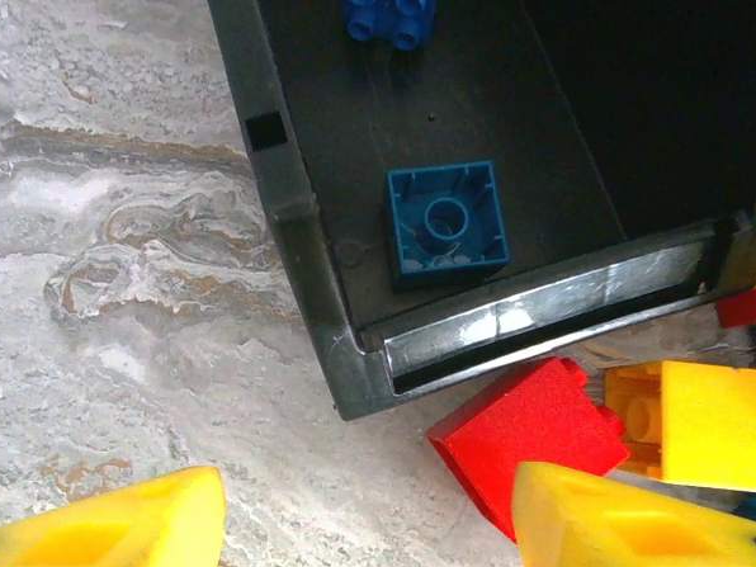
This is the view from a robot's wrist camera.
How far laterally do the gripper fingers have to travel to be aligned with the blue square brick seen at (447, 223)? Give it in metres. Answer in JSON. Use signs: + is left.
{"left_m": -0.026}
How far in the gripper's pointing direction does the blue square brick seen at (447, 223) lie beyond the fingertips? Give it in metres. Answer in JSON.
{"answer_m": 0.085}
Quick one: in the hand's frame, is the blue square brick seen at (447, 223) up or down from the tool line, and how far? Give it in metres. Answer in JSON. Positive means down.
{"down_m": -0.027}
